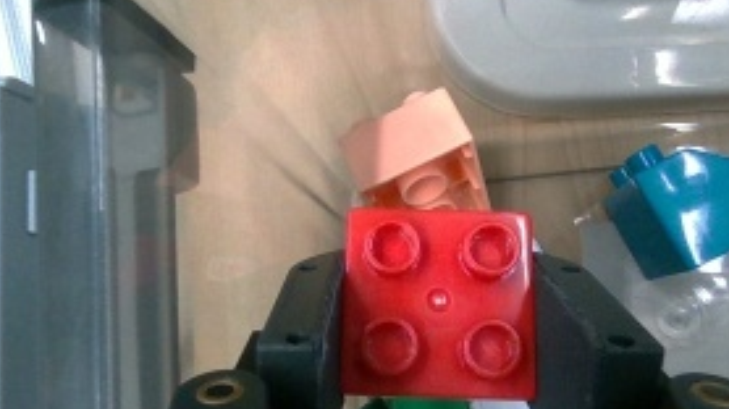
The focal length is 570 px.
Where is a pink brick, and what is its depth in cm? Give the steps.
Position in the image: (413, 153)
Endpoints: (356, 175), (473, 146)
Size in the image = √((473 - 356)² + (175 - 146)²) = 121 px
Physical size ≈ 3.0 cm
Distance from the camera = focal length · physical size / size in the image = 570 · 3.0 / 121 = 14.1 cm
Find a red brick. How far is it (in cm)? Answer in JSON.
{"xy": [439, 305], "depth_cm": 9.8}
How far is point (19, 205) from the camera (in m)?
0.088
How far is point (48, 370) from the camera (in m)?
0.085
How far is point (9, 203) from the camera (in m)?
0.087
